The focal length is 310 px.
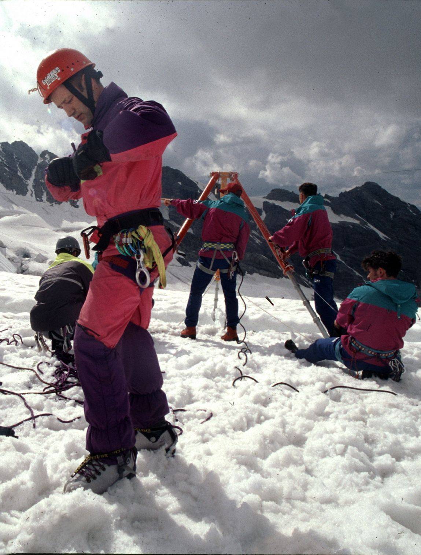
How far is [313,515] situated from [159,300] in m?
5.41

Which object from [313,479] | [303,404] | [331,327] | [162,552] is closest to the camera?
[162,552]

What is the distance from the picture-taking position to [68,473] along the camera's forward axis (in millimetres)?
1781

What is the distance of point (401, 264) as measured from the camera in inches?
128

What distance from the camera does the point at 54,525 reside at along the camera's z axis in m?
1.40

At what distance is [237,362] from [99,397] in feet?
7.10

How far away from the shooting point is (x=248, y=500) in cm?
164

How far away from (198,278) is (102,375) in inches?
128

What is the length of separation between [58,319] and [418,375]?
4.03m

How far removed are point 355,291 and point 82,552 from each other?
3.18 m

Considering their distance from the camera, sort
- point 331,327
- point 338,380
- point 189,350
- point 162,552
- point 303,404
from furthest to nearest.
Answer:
point 331,327, point 189,350, point 338,380, point 303,404, point 162,552

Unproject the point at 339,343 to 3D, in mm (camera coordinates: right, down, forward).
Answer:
(1446, 739, 3457)

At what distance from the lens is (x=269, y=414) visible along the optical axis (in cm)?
254

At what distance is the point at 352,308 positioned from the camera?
3.40 m

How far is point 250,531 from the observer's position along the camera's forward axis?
4.86 feet

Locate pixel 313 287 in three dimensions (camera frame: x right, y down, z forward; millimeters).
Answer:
(1642, 154, 4887)

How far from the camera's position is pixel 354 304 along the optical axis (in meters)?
3.39

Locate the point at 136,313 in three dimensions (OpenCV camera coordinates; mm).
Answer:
(-503, 245, 2092)

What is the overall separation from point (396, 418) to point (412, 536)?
1.13 metres

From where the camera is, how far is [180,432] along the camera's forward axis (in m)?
2.28

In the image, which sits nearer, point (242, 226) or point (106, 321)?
point (106, 321)

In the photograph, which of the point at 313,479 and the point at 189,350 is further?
the point at 189,350

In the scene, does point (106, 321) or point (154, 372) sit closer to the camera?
point (106, 321)
